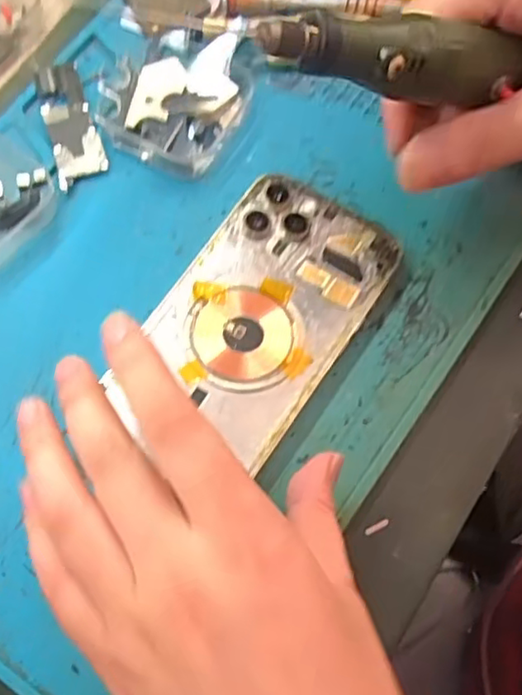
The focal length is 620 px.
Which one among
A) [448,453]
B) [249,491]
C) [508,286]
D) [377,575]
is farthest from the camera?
[508,286]

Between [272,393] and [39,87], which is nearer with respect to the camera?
[272,393]

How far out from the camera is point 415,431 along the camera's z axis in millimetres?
272

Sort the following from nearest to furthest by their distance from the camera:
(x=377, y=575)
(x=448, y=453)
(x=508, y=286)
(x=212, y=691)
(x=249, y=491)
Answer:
(x=212, y=691)
(x=249, y=491)
(x=377, y=575)
(x=448, y=453)
(x=508, y=286)

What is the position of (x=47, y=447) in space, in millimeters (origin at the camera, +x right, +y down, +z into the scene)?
(-73, 35, 199)

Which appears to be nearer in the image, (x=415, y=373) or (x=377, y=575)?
(x=377, y=575)

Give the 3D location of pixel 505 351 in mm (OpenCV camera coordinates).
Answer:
(107, 6, 295)

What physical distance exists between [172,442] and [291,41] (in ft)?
0.396

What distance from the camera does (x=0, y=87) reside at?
0.338 metres

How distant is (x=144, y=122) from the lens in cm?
31.3

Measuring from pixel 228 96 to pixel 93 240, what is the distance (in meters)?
0.096

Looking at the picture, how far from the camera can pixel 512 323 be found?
0.302 meters

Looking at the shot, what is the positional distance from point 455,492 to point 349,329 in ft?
0.272

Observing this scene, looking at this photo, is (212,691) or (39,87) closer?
(212,691)

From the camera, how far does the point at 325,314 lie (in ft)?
0.938

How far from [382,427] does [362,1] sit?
224 millimetres

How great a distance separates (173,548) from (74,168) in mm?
210

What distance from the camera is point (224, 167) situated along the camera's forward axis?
12.68 inches

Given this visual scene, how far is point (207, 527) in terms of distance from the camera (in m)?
0.168

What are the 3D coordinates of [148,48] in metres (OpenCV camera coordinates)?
(-0.059, -0.143, 0.334)

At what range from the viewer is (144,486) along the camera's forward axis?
18.0 centimetres

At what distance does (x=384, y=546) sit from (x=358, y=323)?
0.320ft

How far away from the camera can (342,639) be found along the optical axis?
159 mm
